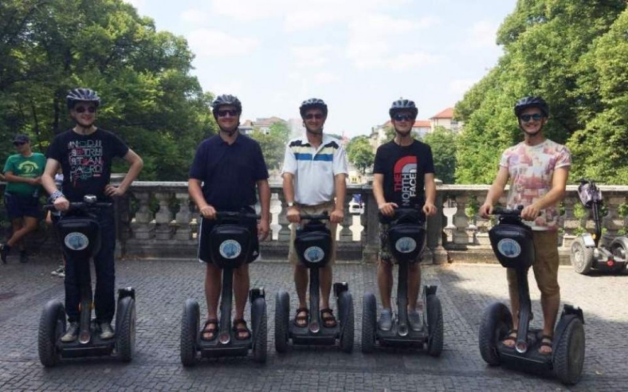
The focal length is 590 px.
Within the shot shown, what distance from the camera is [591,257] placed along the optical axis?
7.91m

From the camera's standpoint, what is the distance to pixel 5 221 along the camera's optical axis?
30.4 ft

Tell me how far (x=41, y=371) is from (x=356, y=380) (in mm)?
2427

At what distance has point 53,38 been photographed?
24688 mm

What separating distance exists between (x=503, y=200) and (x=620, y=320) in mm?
4144

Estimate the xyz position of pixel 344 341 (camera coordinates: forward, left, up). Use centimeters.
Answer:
(490, -25, -122)

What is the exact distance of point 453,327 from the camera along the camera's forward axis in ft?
19.1

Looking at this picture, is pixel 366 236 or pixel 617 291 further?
pixel 366 236

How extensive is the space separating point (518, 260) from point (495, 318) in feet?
1.87

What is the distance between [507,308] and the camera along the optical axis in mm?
4781

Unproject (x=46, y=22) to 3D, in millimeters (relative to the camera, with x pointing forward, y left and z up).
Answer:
(21859, 10002, 6472)

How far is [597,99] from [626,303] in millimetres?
20358

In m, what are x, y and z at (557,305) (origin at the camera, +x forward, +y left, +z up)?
(4.58, -1.90, -0.86)

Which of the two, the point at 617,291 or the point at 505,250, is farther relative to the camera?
the point at 617,291

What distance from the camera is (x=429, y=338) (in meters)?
4.85

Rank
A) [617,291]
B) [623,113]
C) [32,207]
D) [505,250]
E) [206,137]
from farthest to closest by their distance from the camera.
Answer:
[206,137]
[623,113]
[32,207]
[617,291]
[505,250]

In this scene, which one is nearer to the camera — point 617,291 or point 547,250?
point 547,250

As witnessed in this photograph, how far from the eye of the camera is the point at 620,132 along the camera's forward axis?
70.3ft

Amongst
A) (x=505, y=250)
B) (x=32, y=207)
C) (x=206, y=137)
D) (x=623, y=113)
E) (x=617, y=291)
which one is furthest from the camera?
(x=206, y=137)

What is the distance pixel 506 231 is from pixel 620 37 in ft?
66.8

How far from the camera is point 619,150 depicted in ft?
71.2

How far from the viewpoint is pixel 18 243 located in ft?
29.1

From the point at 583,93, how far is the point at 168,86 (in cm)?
2252
